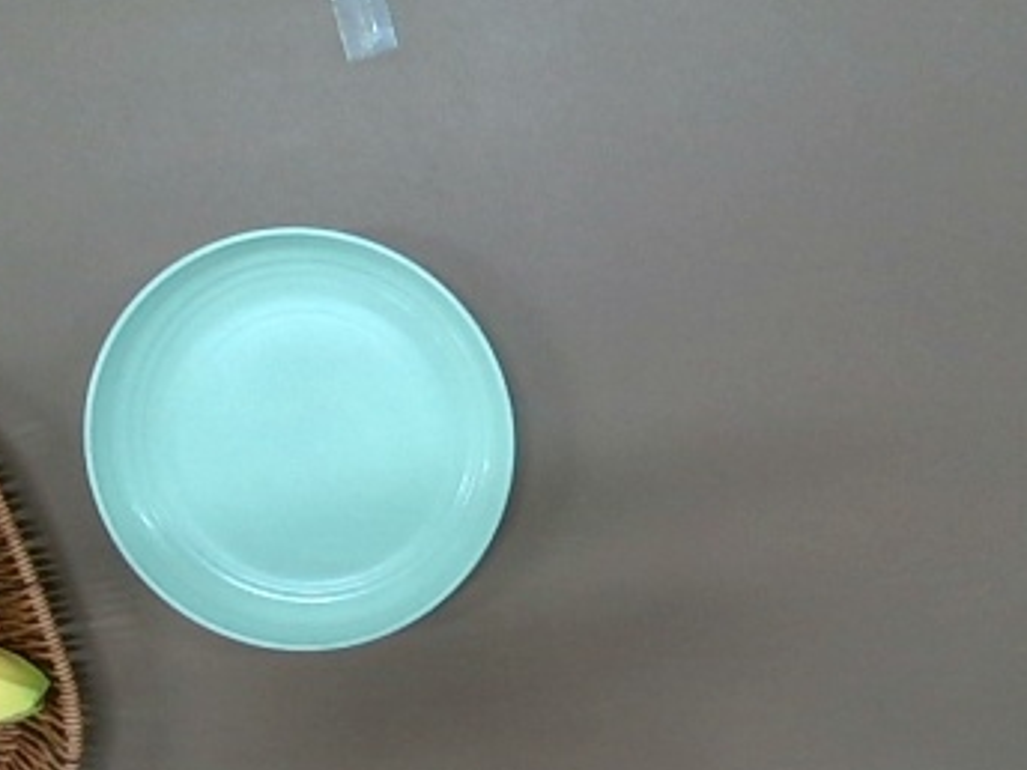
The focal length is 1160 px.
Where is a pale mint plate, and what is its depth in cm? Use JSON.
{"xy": [297, 419], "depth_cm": 54.4}
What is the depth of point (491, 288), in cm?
53.8
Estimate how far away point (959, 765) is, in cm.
58.6
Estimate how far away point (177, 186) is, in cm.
52.8
